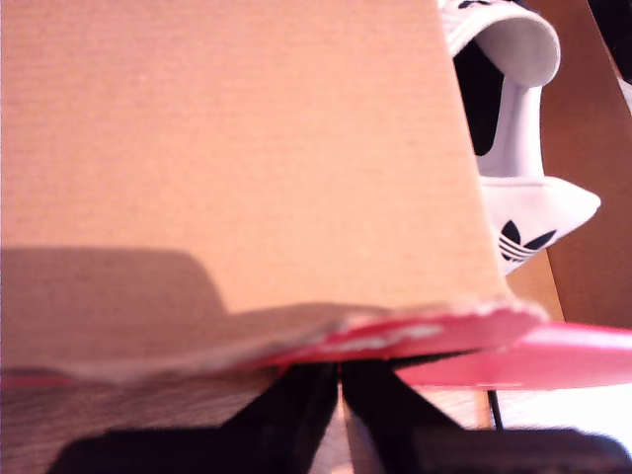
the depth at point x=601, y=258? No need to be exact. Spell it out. twenty-nine centimetres
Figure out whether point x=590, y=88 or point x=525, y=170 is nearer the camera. point x=525, y=170
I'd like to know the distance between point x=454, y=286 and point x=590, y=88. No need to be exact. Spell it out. twenty-nine centimetres
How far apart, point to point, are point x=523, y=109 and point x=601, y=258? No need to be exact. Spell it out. fourteen centimetres
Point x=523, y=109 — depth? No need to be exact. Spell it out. twenty-one centimetres
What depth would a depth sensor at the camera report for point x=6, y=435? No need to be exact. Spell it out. fourteen centimetres
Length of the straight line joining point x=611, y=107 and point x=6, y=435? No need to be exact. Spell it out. thirty-six centimetres
